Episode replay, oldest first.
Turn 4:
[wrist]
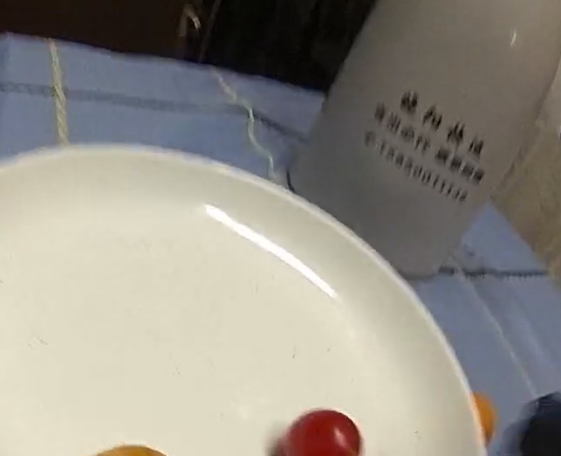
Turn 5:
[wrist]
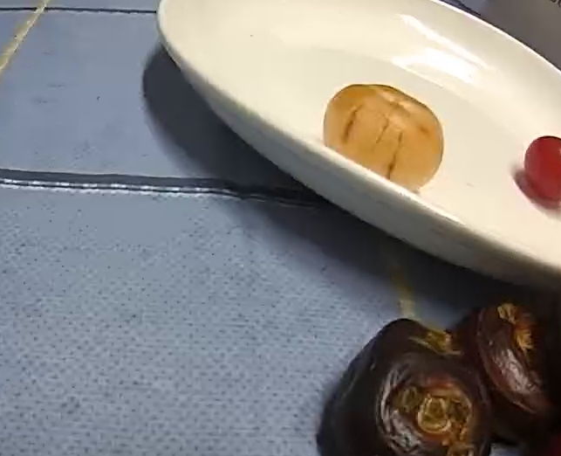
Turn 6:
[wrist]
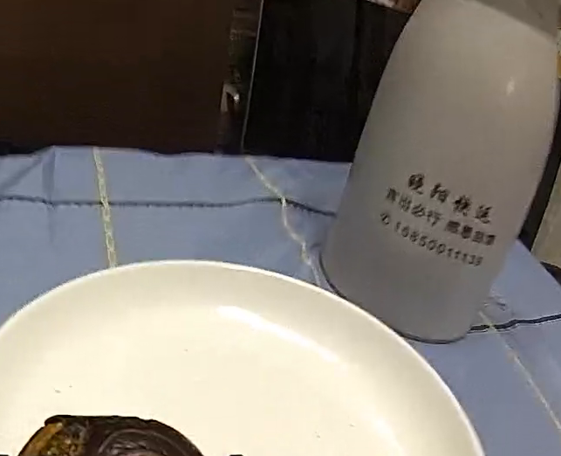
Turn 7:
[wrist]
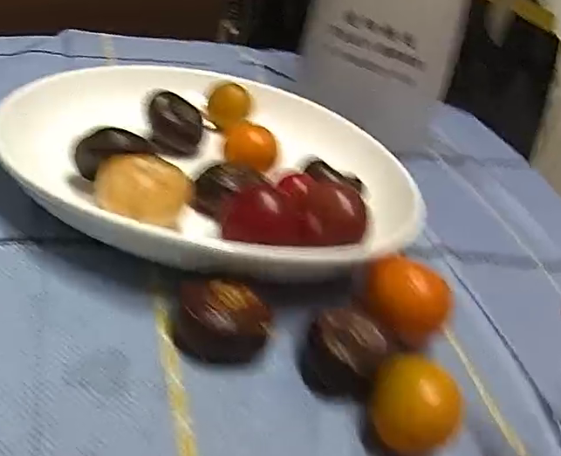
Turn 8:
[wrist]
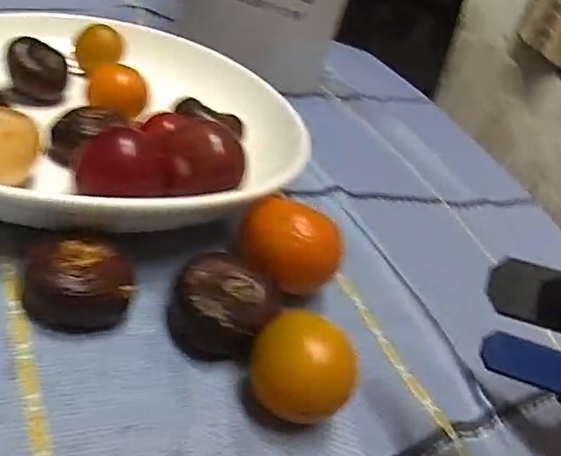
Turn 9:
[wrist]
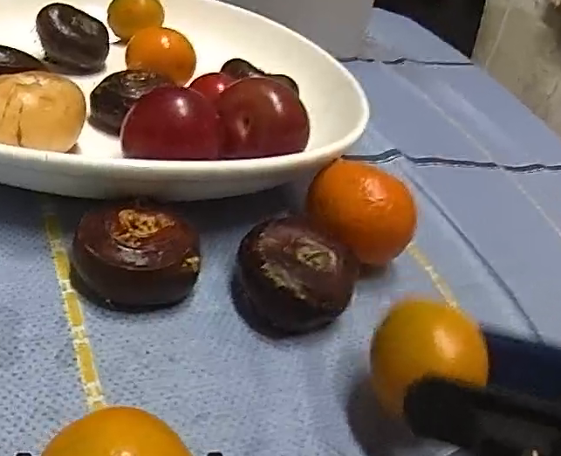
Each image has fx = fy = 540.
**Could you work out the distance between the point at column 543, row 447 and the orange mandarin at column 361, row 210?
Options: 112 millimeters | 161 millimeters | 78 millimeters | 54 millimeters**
112 millimeters

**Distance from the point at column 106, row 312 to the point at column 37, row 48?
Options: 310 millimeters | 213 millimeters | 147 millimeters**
213 millimeters

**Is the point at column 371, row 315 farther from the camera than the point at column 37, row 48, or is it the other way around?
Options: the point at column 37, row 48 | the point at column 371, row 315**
the point at column 37, row 48

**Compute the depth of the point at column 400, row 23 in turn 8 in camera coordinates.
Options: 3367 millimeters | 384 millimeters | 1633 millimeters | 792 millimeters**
1633 millimeters

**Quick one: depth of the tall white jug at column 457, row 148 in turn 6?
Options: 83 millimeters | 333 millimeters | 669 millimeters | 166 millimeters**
333 millimeters

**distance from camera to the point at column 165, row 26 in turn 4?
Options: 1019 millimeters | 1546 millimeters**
1019 millimeters

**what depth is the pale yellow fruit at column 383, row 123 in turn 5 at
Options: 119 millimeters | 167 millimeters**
167 millimeters

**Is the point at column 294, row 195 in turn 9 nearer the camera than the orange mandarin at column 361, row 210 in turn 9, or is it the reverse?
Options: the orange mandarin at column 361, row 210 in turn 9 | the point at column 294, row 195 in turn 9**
the orange mandarin at column 361, row 210 in turn 9

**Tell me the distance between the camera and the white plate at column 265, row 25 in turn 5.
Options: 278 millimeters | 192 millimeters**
278 millimeters

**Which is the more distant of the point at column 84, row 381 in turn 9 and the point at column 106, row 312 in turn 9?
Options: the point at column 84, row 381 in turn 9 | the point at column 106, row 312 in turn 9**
the point at column 106, row 312 in turn 9

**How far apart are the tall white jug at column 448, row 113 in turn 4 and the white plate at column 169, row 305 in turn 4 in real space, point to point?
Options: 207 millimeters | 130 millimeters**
207 millimeters

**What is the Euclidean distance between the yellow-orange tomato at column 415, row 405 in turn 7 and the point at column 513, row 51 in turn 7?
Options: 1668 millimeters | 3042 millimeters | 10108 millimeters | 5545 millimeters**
1668 millimeters

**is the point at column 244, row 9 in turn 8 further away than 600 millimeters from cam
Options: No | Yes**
No

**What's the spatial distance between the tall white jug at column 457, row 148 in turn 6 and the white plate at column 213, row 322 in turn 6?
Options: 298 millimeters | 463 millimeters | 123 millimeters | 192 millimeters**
192 millimeters

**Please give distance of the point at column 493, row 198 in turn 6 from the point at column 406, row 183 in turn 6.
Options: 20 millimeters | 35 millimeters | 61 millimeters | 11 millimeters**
61 millimeters

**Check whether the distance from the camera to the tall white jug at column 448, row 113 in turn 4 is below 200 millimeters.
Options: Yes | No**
No

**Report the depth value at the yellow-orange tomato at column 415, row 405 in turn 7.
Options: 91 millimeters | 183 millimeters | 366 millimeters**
183 millimeters

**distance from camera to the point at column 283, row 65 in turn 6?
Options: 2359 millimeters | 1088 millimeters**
1088 millimeters

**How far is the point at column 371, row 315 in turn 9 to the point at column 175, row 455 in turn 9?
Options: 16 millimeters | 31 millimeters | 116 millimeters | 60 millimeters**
116 millimeters

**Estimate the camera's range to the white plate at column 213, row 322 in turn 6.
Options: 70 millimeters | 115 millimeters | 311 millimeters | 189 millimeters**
311 millimeters

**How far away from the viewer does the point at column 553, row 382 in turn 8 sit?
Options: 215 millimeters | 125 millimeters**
215 millimeters

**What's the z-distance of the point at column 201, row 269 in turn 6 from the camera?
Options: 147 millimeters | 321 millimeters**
321 millimeters

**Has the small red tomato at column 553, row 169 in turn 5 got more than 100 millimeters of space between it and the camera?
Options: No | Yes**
Yes

